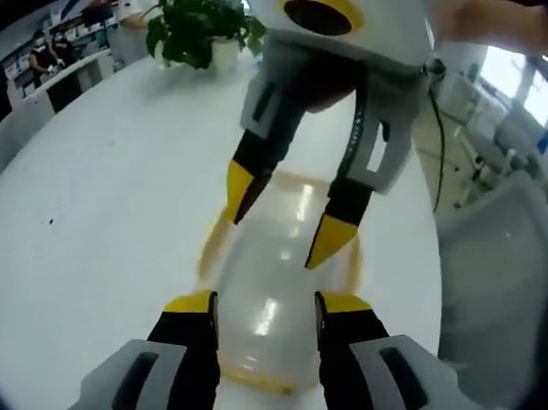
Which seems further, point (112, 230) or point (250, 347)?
point (112, 230)

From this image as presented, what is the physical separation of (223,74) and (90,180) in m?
0.430

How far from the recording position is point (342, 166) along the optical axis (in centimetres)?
10.8

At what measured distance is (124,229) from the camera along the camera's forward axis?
232 millimetres

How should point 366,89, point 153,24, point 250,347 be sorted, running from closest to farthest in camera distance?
point 366,89 < point 250,347 < point 153,24

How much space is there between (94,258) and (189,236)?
0.470 feet

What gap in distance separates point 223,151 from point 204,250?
6.71 inches

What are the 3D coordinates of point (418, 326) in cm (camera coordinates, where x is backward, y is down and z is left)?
(-17.8, 14.3, -16.6)

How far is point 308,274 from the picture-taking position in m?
0.220

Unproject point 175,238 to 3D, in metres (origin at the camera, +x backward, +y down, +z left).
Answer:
(-0.233, 0.041, 0.115)

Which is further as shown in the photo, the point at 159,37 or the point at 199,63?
the point at 199,63

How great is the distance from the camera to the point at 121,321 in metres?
0.165

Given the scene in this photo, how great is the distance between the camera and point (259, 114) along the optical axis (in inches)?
4.62

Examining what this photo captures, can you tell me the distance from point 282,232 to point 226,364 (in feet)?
0.520

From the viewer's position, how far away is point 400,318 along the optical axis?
187 mm

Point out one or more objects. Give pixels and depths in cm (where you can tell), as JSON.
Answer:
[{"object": "potted plant", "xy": [197, 28], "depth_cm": 36.5}, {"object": "yellow latch", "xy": [211, 243], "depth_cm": 23.1}, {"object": "clear plastic food container", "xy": [276, 282]}, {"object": "white round table", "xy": [98, 201], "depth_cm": 25.4}]

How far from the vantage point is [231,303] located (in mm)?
196

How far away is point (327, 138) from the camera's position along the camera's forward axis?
36.4cm
